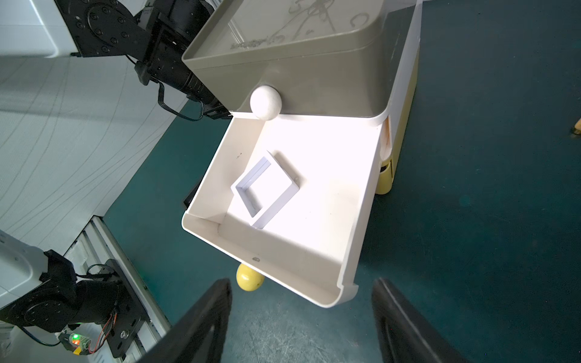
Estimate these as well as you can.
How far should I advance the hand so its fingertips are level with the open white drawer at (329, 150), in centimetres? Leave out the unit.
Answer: 17.2
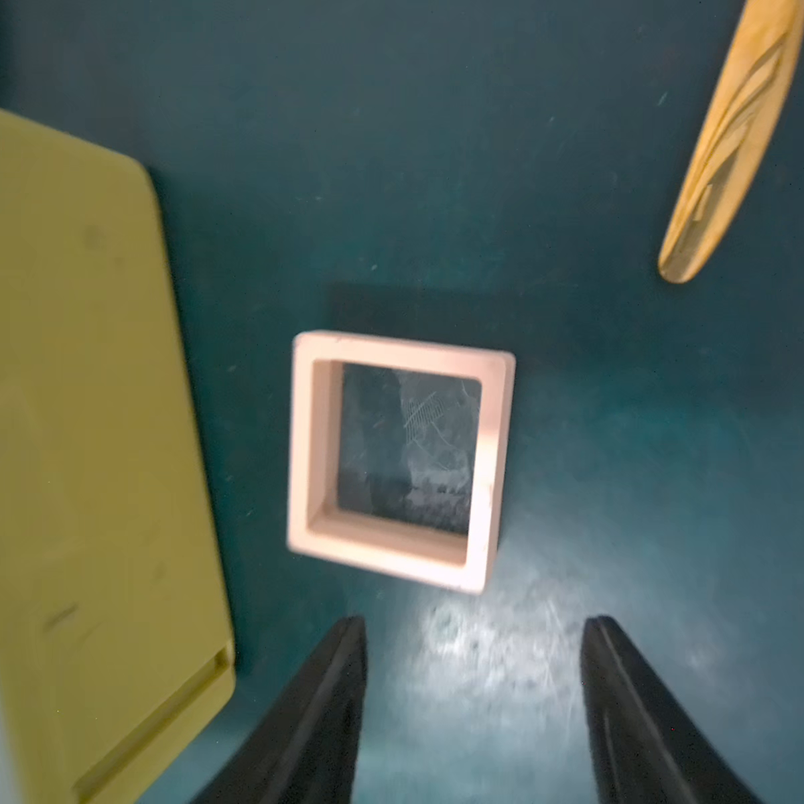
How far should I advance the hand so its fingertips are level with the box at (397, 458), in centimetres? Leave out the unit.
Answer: 7.5
